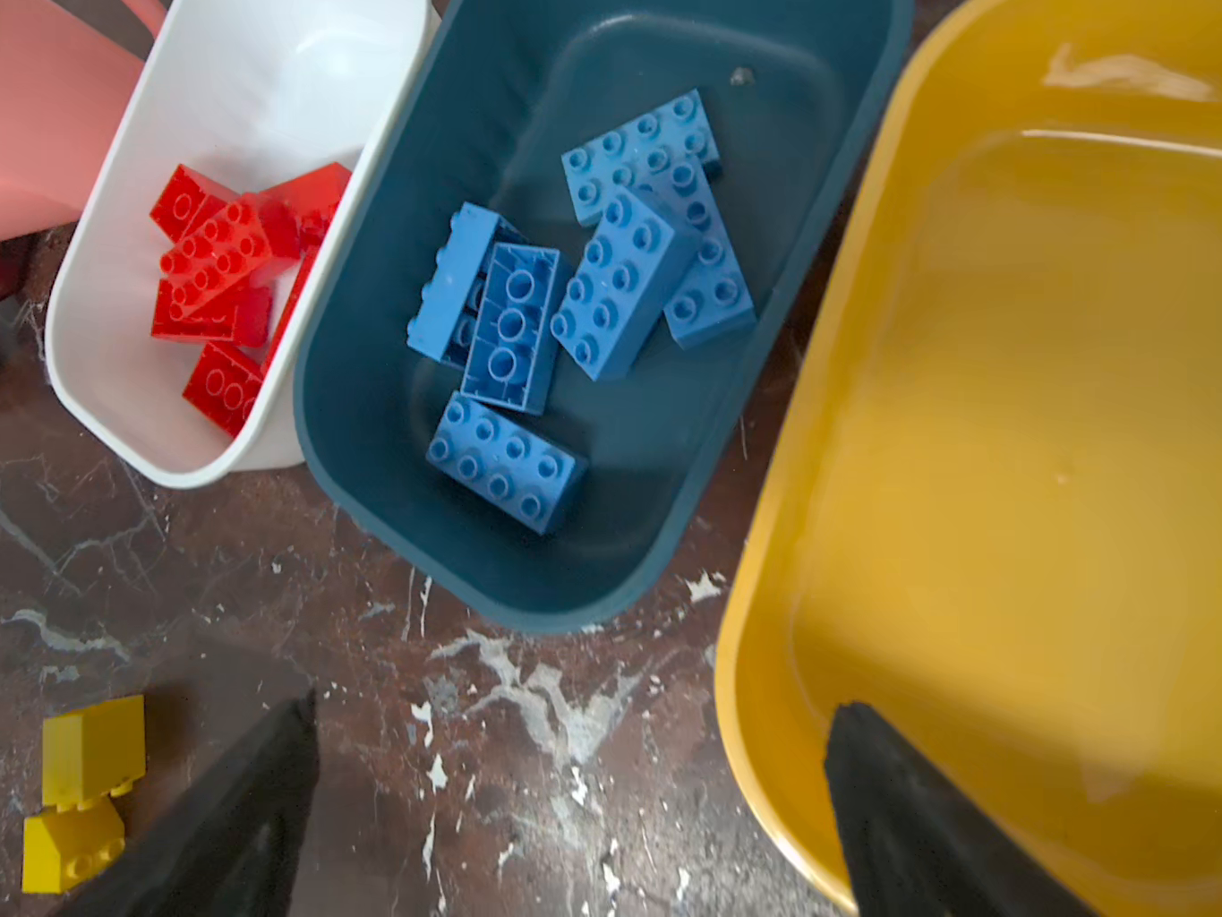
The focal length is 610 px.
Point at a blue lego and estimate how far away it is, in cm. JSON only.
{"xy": [487, 452], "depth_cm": 25.3}
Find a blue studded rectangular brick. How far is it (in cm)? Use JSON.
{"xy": [666, 135], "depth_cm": 25.4}
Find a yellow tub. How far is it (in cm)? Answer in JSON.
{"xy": [1096, 545], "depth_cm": 19.1}
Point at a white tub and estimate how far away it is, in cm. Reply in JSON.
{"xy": [302, 19], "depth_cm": 33.6}
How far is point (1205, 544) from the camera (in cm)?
18.2
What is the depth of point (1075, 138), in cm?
20.7
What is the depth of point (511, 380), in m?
0.252
